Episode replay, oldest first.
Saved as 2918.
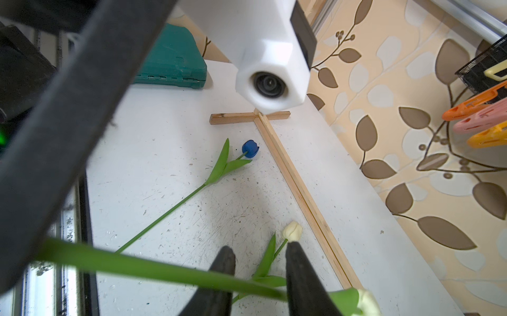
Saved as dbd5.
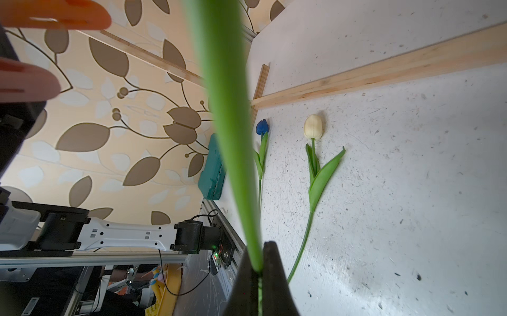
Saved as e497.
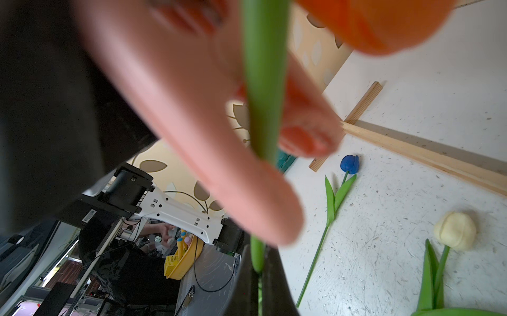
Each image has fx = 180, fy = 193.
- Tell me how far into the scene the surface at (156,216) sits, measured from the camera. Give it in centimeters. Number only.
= 43
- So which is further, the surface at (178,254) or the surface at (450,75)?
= surface at (178,254)
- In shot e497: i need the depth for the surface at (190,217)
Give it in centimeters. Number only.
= 47
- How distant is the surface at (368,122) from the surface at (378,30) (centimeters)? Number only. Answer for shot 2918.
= 26
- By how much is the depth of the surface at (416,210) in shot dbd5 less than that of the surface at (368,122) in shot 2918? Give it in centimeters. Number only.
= 39
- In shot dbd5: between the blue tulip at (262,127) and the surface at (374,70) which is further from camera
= blue tulip at (262,127)
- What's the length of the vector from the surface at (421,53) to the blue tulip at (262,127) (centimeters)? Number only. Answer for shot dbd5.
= 33
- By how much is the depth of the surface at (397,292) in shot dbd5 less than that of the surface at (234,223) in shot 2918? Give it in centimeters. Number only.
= 15
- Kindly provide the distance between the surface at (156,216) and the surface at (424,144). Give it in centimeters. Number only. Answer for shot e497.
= 57
